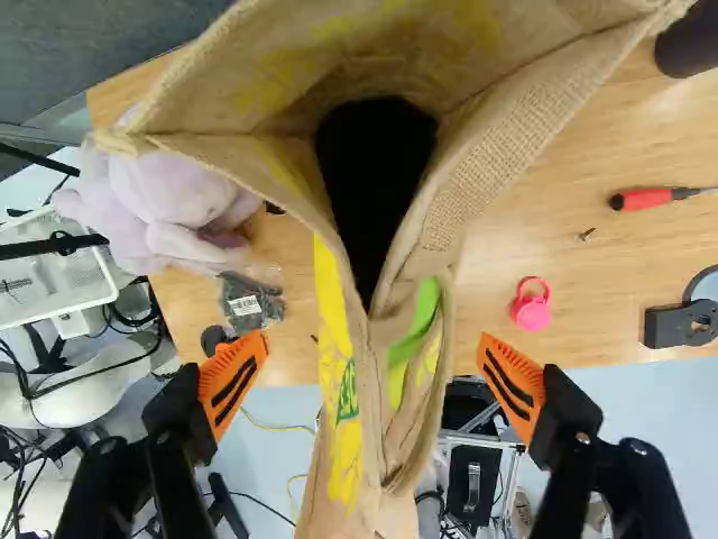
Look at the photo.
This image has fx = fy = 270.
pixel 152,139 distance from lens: 101 millimeters.
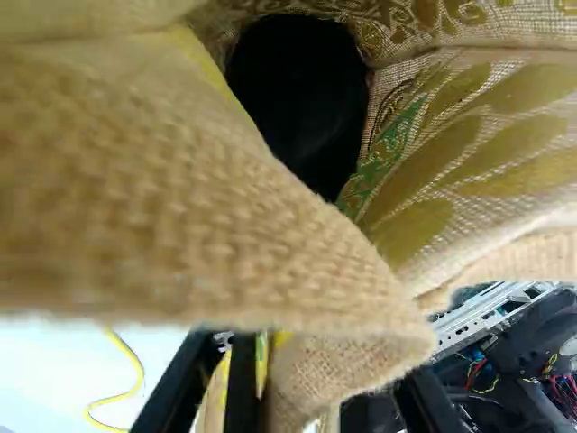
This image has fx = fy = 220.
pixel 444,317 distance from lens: 398 millimeters.
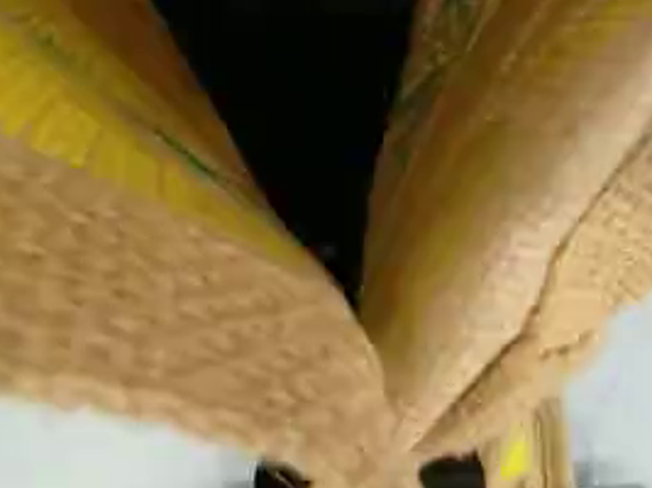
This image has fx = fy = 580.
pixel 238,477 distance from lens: 736 millimeters.
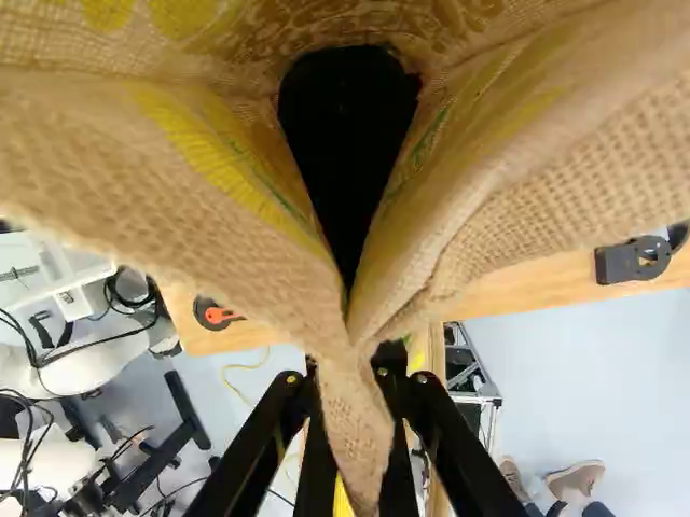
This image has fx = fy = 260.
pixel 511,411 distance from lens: 1321 millimeters.
